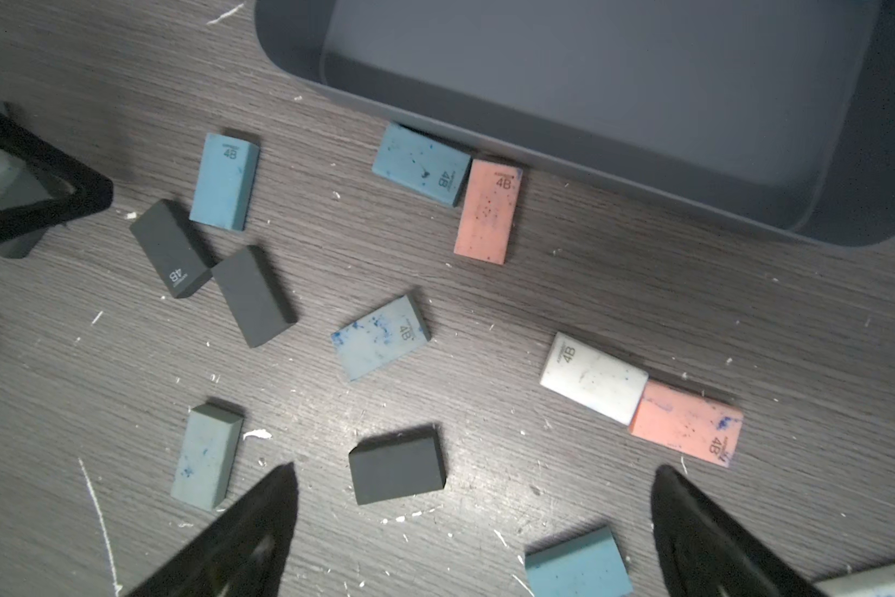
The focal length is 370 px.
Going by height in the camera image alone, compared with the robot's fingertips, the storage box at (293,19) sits higher.
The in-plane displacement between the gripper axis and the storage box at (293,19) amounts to 90 mm to the left and 110 mm up.
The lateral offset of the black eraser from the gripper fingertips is 43 mm to the left.
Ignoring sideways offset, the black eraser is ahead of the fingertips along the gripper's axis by 56 mm.
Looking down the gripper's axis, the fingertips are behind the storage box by 136 mm.
